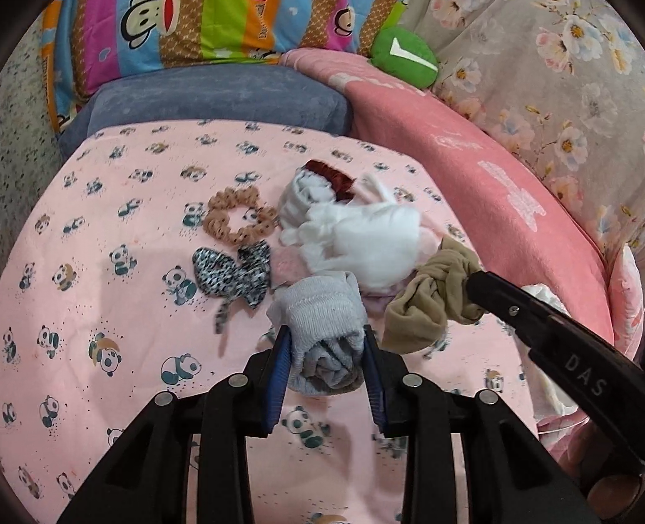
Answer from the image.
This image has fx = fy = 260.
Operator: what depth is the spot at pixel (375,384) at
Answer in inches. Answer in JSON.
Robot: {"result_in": 3.1}
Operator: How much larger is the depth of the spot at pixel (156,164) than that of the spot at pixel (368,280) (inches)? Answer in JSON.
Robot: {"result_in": 3.0}
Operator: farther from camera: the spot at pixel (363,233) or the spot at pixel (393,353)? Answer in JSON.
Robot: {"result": "spot at pixel (363,233)"}
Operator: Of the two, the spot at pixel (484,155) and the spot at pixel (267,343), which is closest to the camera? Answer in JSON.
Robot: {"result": "spot at pixel (267,343)"}
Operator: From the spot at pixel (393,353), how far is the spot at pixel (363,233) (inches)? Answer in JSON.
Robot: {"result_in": 4.3}
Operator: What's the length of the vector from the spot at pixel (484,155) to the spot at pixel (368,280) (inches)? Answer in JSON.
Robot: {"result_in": 25.8}
